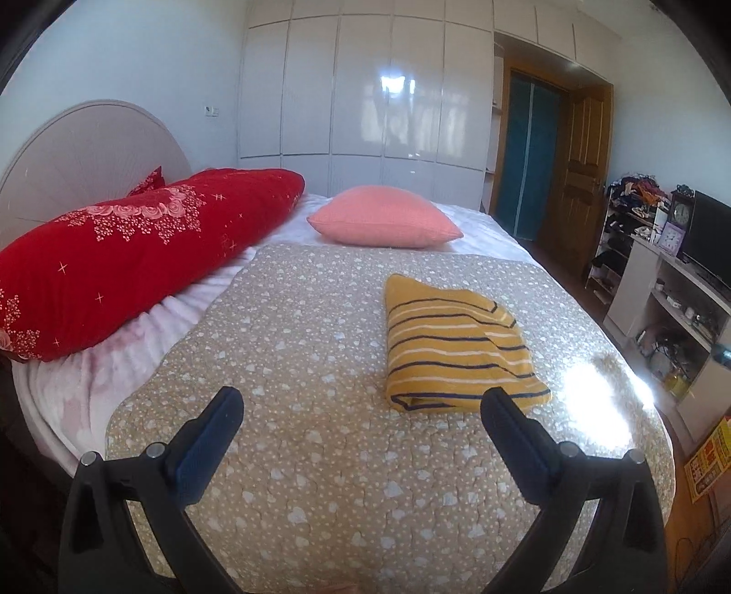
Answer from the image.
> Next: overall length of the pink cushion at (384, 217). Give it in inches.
About 14.7 inches.
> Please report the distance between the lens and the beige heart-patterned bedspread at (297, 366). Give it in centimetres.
About 38.0 centimetres.
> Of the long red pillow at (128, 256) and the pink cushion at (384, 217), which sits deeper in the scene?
The pink cushion.
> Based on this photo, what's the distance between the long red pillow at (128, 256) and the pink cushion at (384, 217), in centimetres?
About 61.0 centimetres.
